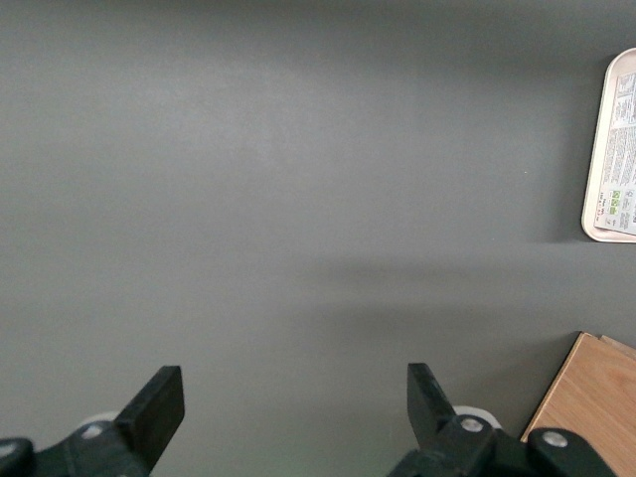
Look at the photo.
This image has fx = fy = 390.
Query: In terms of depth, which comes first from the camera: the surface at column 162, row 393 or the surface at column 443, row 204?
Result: The surface at column 162, row 393.
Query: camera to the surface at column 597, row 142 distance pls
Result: 53.2 cm.
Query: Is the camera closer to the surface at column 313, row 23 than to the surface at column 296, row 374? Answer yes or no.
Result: Yes.
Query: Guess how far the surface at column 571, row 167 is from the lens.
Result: 54.5 cm.
